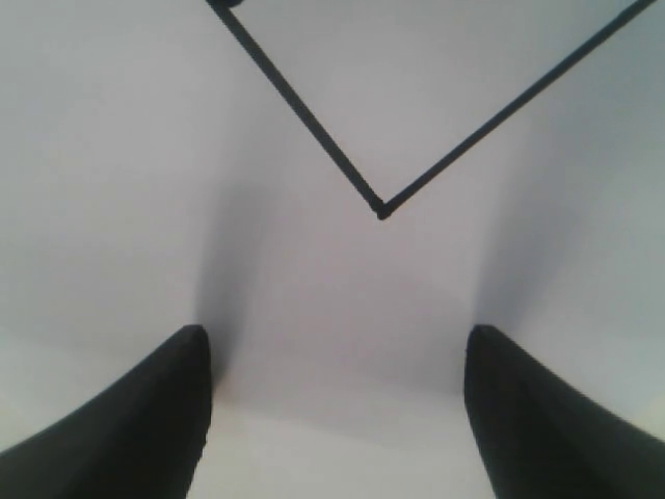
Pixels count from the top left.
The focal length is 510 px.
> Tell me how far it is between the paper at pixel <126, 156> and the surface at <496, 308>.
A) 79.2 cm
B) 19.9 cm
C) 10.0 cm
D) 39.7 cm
C
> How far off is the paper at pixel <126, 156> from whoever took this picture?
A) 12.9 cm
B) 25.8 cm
A
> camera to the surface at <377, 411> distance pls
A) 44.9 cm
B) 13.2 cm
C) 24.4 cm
B
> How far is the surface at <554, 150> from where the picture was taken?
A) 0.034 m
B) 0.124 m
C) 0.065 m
B
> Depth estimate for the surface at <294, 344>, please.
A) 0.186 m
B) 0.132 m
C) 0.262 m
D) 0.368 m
B
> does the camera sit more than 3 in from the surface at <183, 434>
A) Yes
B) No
A
